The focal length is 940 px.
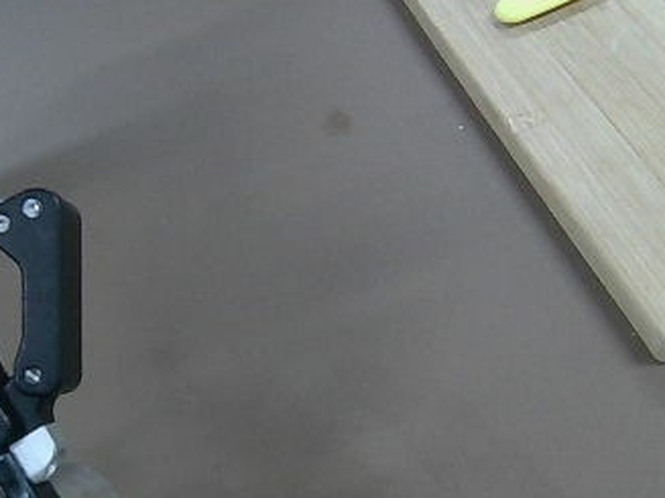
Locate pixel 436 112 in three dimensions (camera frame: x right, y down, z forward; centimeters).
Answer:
(5.5, -7.3, 52.7)

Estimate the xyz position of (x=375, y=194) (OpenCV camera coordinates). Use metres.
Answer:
(0.021, -0.028, 0.495)

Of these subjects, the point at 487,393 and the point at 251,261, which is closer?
the point at 487,393

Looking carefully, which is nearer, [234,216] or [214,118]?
[234,216]

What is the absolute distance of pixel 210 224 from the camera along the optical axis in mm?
506

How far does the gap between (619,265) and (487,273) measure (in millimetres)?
59

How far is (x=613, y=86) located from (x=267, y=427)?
23.7 centimetres

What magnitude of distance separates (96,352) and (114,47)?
26.5 centimetres

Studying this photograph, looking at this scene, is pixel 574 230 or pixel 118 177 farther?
pixel 118 177

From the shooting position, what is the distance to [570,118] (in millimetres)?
476

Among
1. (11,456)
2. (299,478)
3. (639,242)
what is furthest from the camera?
(639,242)

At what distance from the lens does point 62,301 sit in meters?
0.259

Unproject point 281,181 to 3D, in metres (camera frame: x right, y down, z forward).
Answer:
(-0.028, -0.036, 0.516)

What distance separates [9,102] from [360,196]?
0.278 metres

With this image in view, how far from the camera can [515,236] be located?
456mm

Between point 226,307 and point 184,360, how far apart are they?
3.6 centimetres

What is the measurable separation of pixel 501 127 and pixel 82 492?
297 mm

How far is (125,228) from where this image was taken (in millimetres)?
518

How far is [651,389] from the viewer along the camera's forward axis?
38.8cm

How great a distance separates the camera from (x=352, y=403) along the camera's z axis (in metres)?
0.410

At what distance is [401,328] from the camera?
43.3 cm

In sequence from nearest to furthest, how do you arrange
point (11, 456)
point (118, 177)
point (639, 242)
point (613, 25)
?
point (11, 456)
point (639, 242)
point (613, 25)
point (118, 177)

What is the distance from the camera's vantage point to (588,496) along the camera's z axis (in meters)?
0.362
